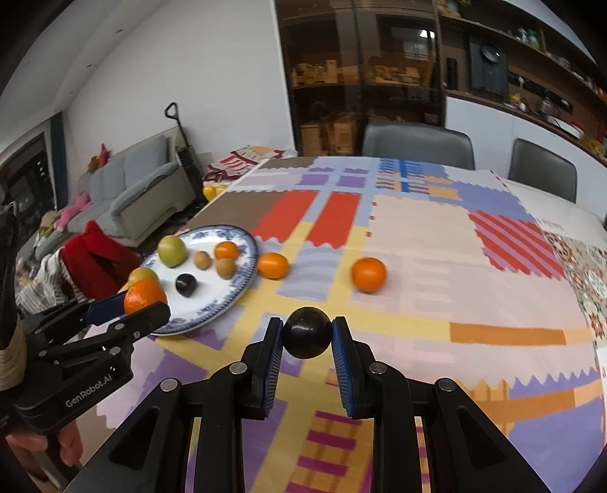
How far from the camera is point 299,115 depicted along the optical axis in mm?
1174

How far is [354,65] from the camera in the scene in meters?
0.898

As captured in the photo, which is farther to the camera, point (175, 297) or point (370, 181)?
point (370, 181)

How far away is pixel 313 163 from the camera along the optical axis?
61.5cm

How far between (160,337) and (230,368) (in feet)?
0.735

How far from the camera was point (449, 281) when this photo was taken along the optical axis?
9.77 inches

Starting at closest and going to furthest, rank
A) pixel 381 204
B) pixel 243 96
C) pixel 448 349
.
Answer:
1. pixel 448 349
2. pixel 381 204
3. pixel 243 96

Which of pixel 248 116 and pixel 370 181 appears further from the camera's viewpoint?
pixel 248 116

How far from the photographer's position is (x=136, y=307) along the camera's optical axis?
0.144m

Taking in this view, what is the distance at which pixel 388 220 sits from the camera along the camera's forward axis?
1.176ft

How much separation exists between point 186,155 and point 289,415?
197.8cm

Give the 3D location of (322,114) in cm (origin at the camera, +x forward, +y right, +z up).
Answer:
(120.2, 8.9, 87.9)

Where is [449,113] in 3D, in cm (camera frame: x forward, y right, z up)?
(77.9, 66.5, 69.0)

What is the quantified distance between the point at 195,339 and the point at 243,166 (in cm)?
134.8

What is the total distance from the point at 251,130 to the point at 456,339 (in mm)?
1821

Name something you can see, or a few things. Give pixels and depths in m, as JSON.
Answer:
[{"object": "tablecloth", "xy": [436, 235], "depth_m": 0.317}]

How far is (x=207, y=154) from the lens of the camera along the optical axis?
1.773 meters

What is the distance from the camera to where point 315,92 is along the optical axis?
109.7 cm
